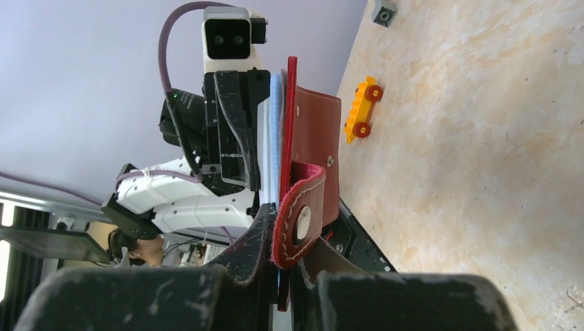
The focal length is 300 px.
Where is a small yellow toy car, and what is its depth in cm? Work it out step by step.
Pixel: (370, 91)
Endpoints: (353, 139), (373, 78)
Span in the image = sqrt((373 - 353)^2 + (139 - 78)^2) = 64 px
Physical span ≈ 11.1 cm
Depth = focal length * physical span / span in the image = 300 * 11.1 / 64 = 52.0 cm
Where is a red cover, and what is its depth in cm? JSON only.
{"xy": [307, 125], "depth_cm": 13.3}
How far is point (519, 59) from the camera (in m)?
0.257
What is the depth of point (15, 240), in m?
0.684
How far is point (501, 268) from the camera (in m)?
0.228
